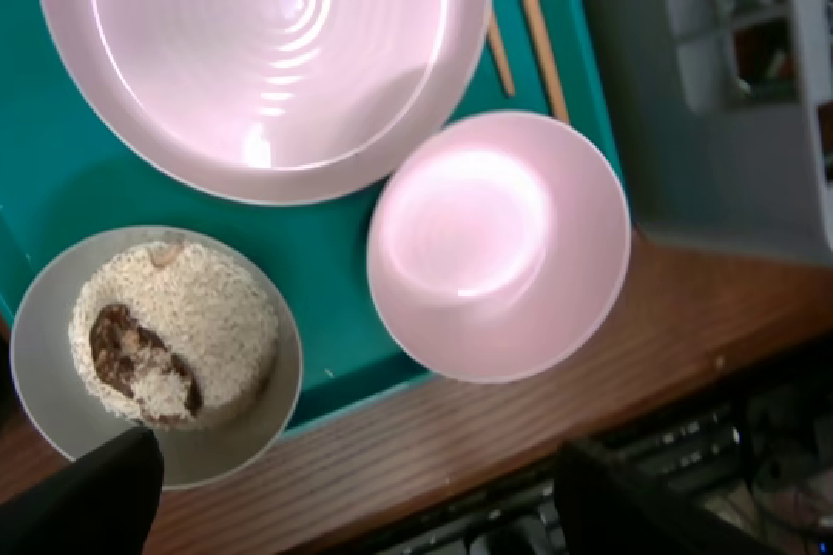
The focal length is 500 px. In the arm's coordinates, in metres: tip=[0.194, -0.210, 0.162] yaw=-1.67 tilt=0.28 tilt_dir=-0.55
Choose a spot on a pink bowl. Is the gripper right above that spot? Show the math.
Pink bowl: pixel (499, 248)
Where the gripper would land: (318, 279)
Offset right in the image ≈ 0.093 m
Offset up in the image ≈ 0.016 m
Image right, in the arm's axes = (cos(yaw), sin(yaw)) = (cos(-1.67), sin(-1.67)) = (-0.099, -0.995)
Image up, in the arm's axes = (-sin(yaw), cos(yaw)) = (0.995, -0.099)
Move = offset right × image right + offset up × image up = 0.093 × (-0.099, -0.995) + 0.016 × (0.995, -0.099) = (0.007, -0.094) m
New position = tip + move = (0.194, -0.210) + (0.007, -0.094) = (0.201, -0.304) m
Distance to move = √(0.007² + (-0.094)²) = 0.094 m
Lined up (within 0.02 m)? 0.094 ≥ 0.02, so no
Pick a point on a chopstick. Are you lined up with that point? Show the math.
Chopstick: pixel (546, 59)
Where the gripper would land: (318, 279)
Offset right in the image ≈ 0.112 m
Offset up in the image ≈ 0.110 m
Image right, in the arm's axes = (cos(yaw), sin(yaw)) = (cos(-1.67), sin(-1.67)) = (-0.099, -0.995)
Image up, in the arm's axes = (-sin(yaw), cos(yaw)) = (0.995, -0.099)
Move = offset right × image right + offset up × image up = 0.112 × (-0.099, -0.995) + 0.110 × (0.995, -0.099) = (0.098, -0.122) m
New position = tip + move = (0.194, -0.210) + (0.098, -0.122) = (0.292, -0.332) m
Distance to move = √(0.098² + (-0.122)²) = 0.156 m
Lined up (within 0.02 m)? 0.156 ≥ 0.02, so no
